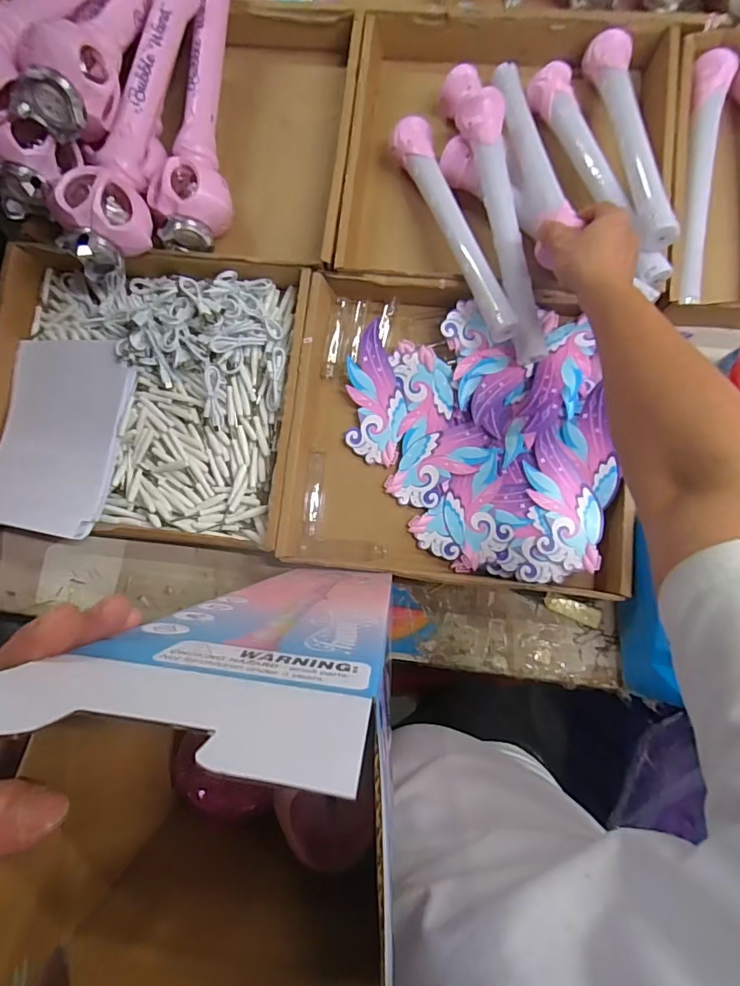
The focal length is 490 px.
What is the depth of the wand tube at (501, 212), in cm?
55.7
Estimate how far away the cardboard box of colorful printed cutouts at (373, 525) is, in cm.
56.6
